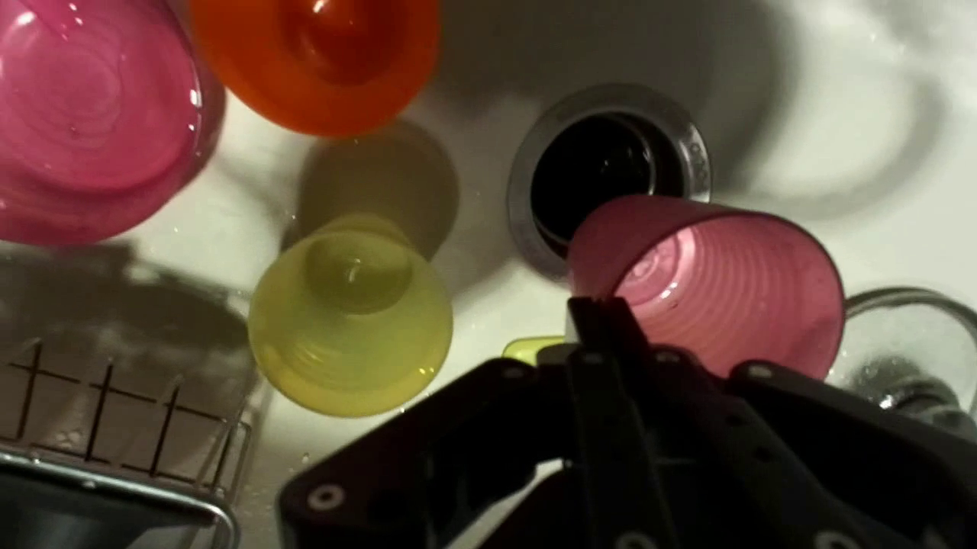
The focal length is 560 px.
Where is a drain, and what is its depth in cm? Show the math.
Position in the image: (615, 146)
Edges: (509, 215), (691, 121)
Size in the image = √((691 - 509)² + (215 - 121)²) = 205 px
Actual size ≈ 10.7 cm
Distance from the camera = focal length · actual size / size in the image = 560 · 10.7 / 205 = 29.2 cm
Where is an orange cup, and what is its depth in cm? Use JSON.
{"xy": [324, 62], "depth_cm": 25.6}
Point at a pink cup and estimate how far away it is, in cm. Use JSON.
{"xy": [720, 273], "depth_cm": 21.4}
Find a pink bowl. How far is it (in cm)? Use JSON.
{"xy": [100, 78], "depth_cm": 24.1}
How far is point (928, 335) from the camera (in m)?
0.343
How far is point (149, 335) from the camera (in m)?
0.275
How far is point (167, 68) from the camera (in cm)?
24.3
